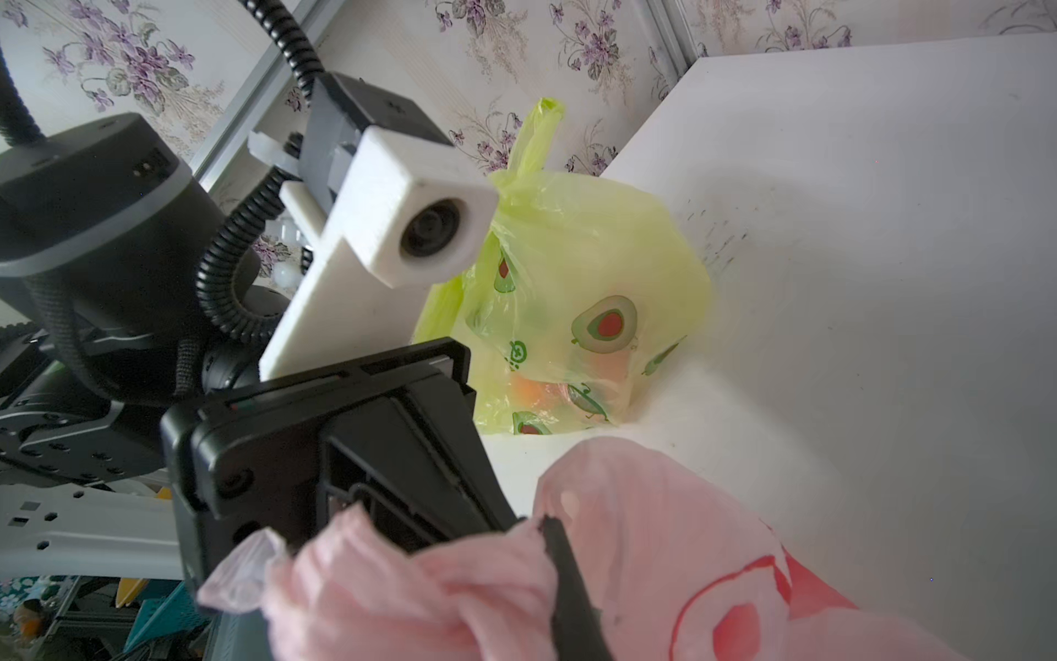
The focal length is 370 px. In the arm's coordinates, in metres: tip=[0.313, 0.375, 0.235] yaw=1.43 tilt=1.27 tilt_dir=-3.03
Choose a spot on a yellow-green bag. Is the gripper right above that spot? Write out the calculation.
Yellow-green bag: at (571, 257)
Where the gripper would land: (762, 621)
Offset right in the image ≈ -0.022 m
Offset up in the image ≈ 0.189 m
Image right, in the arm's axes = (cos(yaw), sin(yaw)) = (cos(1.43), sin(1.43)) = (0.140, 0.990)
Image up, in the arm's axes = (-sin(yaw), cos(yaw)) = (-0.990, 0.140)
Move = offset right × image right + offset up × image up = -0.022 × (0.140, 0.990) + 0.189 × (-0.990, 0.140) = (-0.190, 0.005) m
New position = tip + move = (0.313, 0.375) + (-0.190, 0.005) = (0.123, 0.380) m
Length of the move = √((-0.190)² + 0.005²) = 0.190 m
Lined up (within 0.02 m)? 0.190 ≥ 0.02, so no
